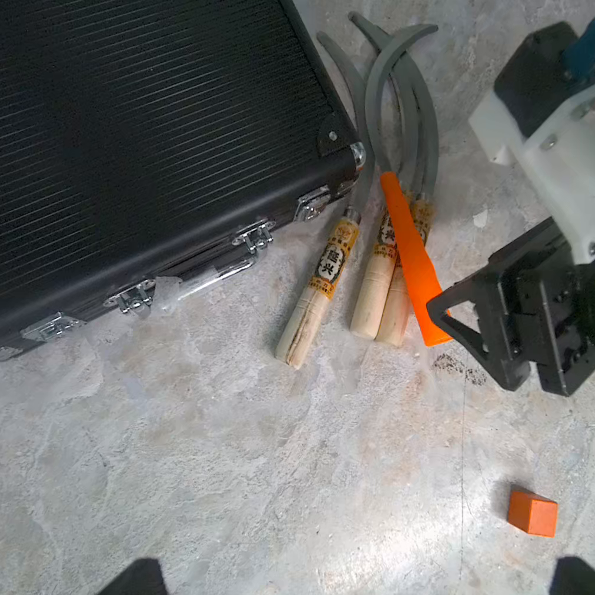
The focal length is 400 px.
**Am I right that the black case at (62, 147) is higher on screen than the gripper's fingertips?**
Yes.

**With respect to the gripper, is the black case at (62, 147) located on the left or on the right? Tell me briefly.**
Looks like left.

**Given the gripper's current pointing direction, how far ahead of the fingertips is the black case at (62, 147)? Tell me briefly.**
About 21.1 centimetres along the axis.

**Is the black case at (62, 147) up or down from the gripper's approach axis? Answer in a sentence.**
Move up.

